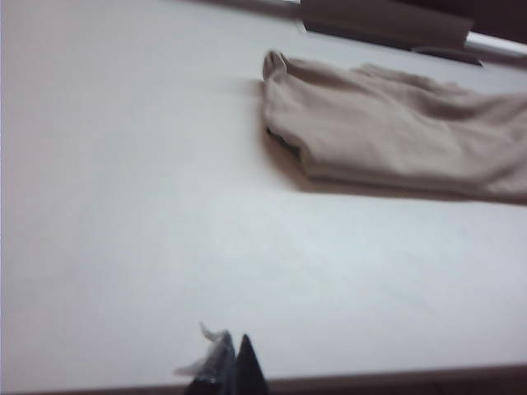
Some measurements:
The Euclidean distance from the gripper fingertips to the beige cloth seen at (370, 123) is 34.2 cm.
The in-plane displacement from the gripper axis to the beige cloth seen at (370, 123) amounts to 11.2 cm to the right and 4.3 cm down.
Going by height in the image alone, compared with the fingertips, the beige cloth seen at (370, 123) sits higher.
